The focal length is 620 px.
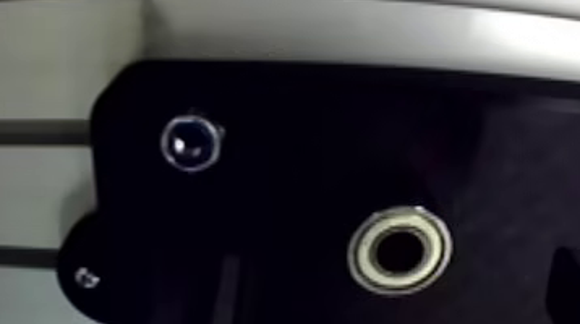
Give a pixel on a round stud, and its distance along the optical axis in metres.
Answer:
(190, 141), 0.180 metres

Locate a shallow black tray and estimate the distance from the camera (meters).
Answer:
[422,89], 0.181 meters

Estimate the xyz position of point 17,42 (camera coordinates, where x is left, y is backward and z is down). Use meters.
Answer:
(0.086, -0.181, -0.039)

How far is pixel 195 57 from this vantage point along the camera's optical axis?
185mm

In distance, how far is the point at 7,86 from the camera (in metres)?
0.19

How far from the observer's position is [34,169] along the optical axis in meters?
0.20

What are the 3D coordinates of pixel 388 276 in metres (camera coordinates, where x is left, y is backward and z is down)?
(-0.032, -0.199, 0.037)

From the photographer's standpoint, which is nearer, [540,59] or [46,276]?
[540,59]

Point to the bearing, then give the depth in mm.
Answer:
[400,253], 200 mm

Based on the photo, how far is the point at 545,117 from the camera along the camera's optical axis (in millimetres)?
187

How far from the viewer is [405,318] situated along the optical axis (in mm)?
215

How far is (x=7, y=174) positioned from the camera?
0.660 feet

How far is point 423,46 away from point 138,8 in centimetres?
8.7

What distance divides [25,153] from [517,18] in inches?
6.57

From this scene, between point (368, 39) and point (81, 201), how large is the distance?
0.360 feet

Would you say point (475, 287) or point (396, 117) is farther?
point (475, 287)

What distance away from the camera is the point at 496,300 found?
0.21m

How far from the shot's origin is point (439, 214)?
0.20 m

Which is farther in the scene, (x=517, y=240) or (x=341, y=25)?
(x=517, y=240)
